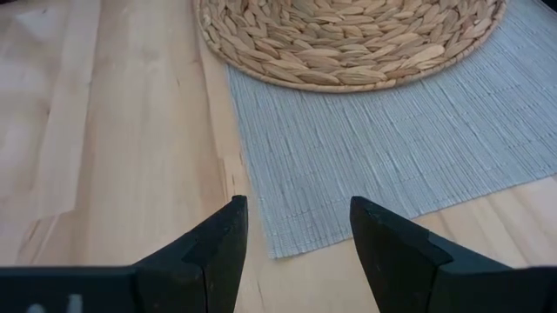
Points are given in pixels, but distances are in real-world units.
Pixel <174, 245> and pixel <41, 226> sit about 26.4 cm from each other.
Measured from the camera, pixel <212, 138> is 27.4 cm away.
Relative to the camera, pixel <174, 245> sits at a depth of 6.7 cm.
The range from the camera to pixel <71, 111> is 31.6 cm.
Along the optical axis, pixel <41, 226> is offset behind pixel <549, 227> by 4.9 cm.
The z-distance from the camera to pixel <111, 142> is 28.8 cm.
